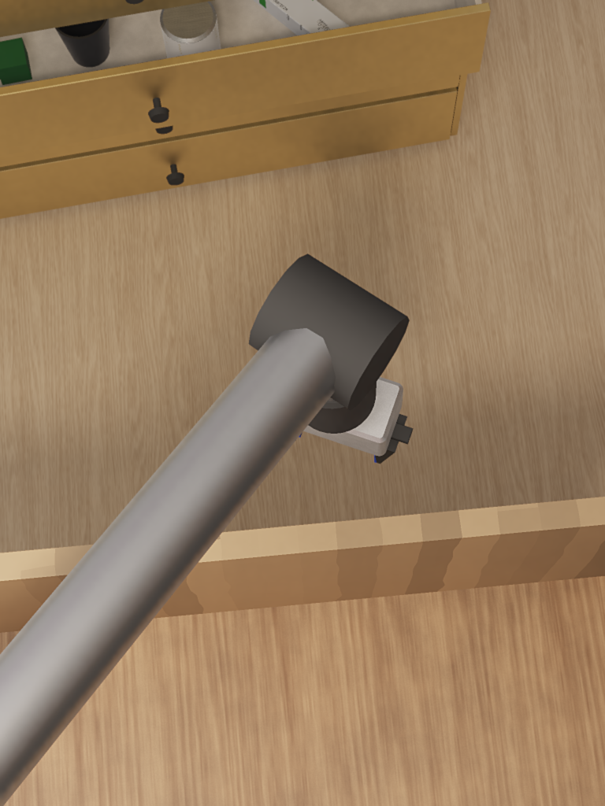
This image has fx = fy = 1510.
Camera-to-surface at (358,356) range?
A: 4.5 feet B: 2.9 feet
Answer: B
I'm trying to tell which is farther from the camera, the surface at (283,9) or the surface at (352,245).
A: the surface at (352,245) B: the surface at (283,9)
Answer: A
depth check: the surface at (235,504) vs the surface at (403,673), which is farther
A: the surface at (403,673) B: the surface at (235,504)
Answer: A
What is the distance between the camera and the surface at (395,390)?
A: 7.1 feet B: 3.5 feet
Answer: B
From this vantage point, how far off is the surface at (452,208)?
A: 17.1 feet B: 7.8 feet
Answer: B
